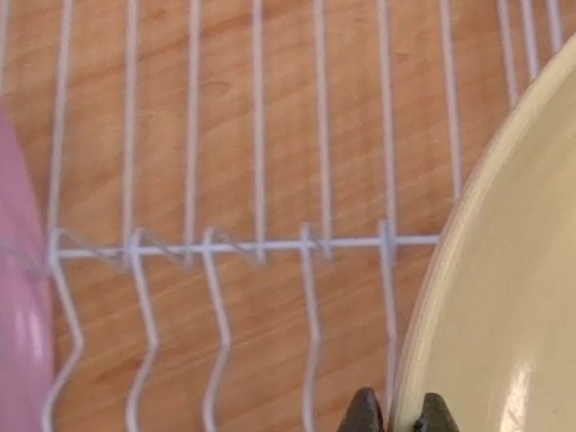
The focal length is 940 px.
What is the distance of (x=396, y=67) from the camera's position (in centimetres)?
48.2

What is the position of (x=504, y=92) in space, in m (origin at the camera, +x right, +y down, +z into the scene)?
(0.110, -0.063, 0.475)

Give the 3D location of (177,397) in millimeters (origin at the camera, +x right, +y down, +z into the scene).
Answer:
(-48, 82, 424)

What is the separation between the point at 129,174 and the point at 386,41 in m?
0.144

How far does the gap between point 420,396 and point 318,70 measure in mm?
362

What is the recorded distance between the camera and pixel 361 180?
18.09 inches

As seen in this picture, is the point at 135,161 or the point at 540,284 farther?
the point at 135,161

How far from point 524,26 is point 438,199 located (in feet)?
0.354

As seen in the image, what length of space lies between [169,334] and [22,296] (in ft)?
0.221

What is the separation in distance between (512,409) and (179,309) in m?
0.298

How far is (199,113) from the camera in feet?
1.560

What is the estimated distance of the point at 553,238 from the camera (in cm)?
15.7

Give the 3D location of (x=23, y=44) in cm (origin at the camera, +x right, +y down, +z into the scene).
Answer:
(-12.8, -8.4, 49.4)

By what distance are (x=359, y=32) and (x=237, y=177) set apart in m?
0.100

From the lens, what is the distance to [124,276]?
17.57 inches

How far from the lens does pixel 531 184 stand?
0.151 metres

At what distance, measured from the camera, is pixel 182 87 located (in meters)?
0.481

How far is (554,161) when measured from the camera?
153mm

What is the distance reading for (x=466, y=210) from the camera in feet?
0.431
